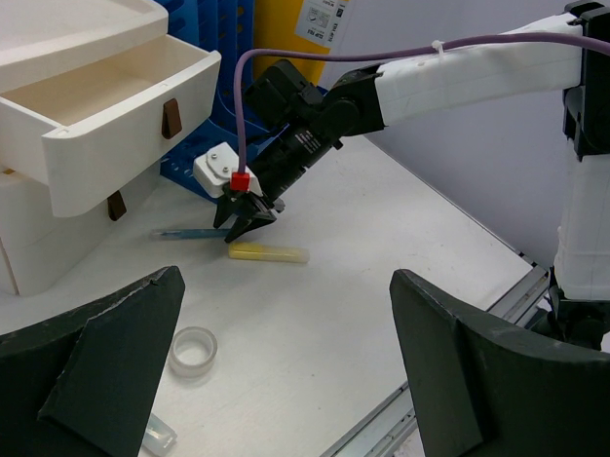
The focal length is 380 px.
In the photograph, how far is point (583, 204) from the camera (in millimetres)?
401

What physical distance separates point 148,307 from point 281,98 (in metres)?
0.35

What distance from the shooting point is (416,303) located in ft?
0.38

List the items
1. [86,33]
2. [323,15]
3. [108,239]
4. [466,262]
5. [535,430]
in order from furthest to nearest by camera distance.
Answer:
[466,262], [323,15], [108,239], [86,33], [535,430]

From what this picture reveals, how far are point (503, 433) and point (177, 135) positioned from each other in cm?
40.7

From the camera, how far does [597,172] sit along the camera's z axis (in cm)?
37.9

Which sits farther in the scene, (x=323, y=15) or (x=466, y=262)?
(x=466, y=262)

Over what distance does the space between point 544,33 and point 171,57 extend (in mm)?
393

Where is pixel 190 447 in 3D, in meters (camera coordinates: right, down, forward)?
(-0.106, 0.203, 0.347)

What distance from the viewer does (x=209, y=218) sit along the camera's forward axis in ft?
1.89

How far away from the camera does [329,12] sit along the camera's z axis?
1.910 ft

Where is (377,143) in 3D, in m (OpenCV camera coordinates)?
(0.191, -0.223, 1.013)

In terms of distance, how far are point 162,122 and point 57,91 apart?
11.1cm

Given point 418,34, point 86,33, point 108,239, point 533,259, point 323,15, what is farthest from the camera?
point 418,34

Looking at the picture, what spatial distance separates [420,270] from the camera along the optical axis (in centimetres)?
63.3

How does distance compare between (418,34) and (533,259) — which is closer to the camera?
(533,259)

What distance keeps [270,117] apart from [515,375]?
1.346 ft

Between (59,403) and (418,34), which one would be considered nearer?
(59,403)

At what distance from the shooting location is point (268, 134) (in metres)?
0.50

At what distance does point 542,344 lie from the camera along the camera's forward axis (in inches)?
2.91

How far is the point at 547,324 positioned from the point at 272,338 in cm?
38.3

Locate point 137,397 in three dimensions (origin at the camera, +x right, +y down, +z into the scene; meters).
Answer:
(-0.049, 0.049, 0.110)

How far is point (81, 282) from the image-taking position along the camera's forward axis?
0.43 meters
